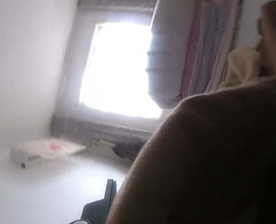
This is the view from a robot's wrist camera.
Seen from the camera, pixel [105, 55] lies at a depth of 340.5 cm.
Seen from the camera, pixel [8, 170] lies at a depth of 195.0 cm.
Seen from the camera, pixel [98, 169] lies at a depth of 274.3 cm.
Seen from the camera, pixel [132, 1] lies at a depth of 329.9 cm.
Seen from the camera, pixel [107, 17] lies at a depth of 342.2 cm.
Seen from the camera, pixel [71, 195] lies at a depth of 185.5 cm.
